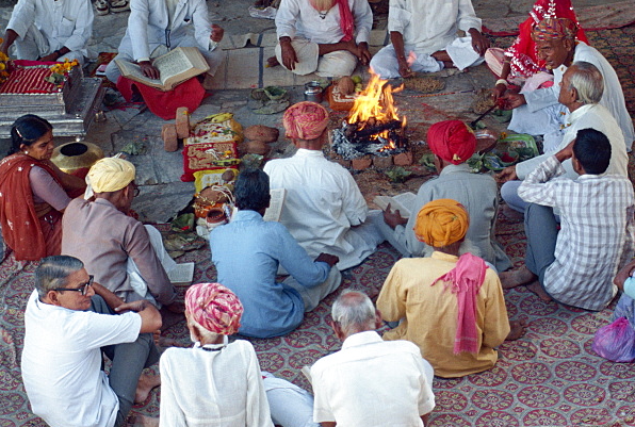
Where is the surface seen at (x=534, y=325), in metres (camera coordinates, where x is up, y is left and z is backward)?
(-0.63, -1.21, -5.56)

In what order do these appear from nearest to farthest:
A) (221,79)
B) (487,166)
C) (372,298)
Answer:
(372,298) → (487,166) → (221,79)

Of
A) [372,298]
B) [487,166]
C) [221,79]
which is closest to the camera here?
[372,298]

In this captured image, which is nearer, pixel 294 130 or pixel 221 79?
pixel 294 130

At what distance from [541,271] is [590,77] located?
3.88 ft

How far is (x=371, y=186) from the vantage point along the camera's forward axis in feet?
22.6

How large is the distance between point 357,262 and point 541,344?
1272mm

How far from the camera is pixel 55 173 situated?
6.20 metres

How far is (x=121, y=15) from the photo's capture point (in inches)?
390

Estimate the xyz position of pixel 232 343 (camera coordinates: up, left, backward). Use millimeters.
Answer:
(-551, 357, -4313)

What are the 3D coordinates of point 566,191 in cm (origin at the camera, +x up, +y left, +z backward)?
(12, -134, -534)

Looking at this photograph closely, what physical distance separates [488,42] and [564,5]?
1.69 metres

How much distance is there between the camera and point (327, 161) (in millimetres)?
5950

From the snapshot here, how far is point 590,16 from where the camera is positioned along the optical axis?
9.06 meters

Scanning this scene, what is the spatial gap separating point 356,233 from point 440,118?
1.77 metres

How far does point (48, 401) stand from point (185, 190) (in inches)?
97.6

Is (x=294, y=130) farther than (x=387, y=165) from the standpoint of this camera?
No

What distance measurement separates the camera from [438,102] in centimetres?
788

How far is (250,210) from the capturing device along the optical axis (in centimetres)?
535

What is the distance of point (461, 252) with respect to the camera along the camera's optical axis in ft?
17.9

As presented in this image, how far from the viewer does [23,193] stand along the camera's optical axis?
19.5ft

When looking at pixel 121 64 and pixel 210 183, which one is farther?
pixel 121 64

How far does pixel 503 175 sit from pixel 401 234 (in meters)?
0.84
